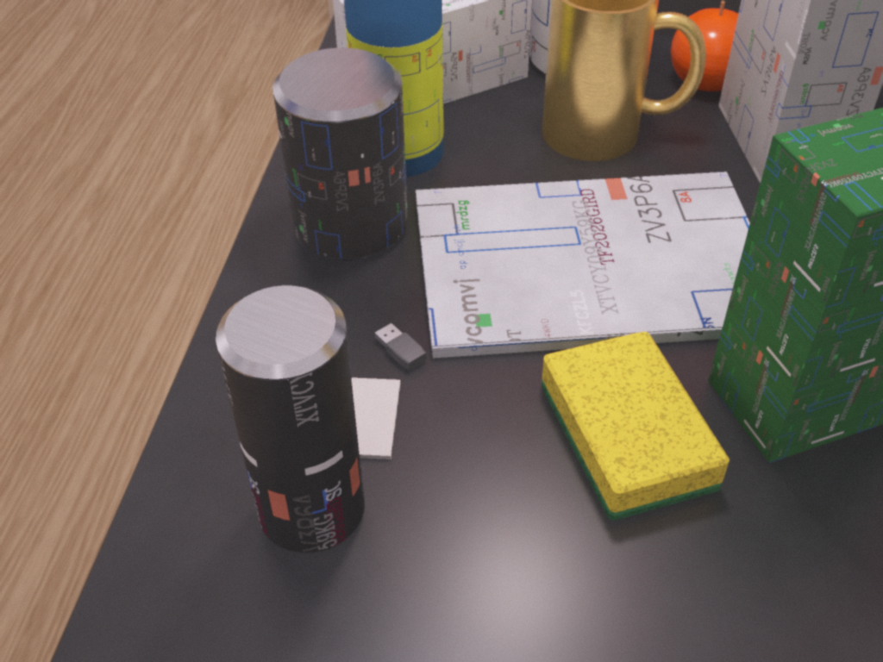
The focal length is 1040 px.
Compute the depth of the book at column 579, row 262 in camera coordinates. ~63.3 centimetres
Distance of the USB stick at column 401, row 346 from the lens? ~58.6 centimetres
Tell me how far into the scene pixel column 140, row 140 sits, measured from the camera. ~204.9 centimetres
